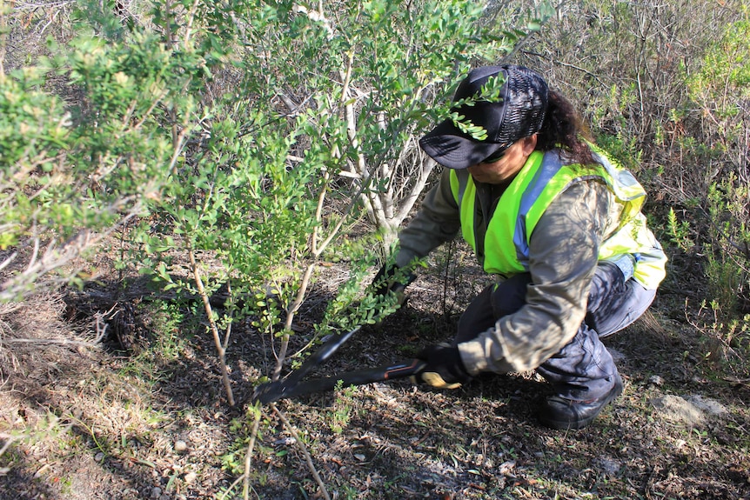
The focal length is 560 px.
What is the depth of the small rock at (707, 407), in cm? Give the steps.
Opposite edges: (687, 398), (728, 413)
Physical span ≈ 20.8 cm
Span in the image = sqrt((728 - 687)^2 + (413 - 398)^2) = 44 px
Distance from the camera = focal length * physical span / span in the image = 560 * 20.8 / 44 = 264.7 cm
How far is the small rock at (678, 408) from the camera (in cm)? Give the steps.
Opposite edges: (651, 402), (705, 416)
Physical span ≈ 25.9 cm
Span in the image = sqrt((705 - 651)^2 + (416 - 402)^2) = 56 px
Distance from the camera = focal length * physical span / span in the image = 560 * 25.9 / 56 = 259.0 cm
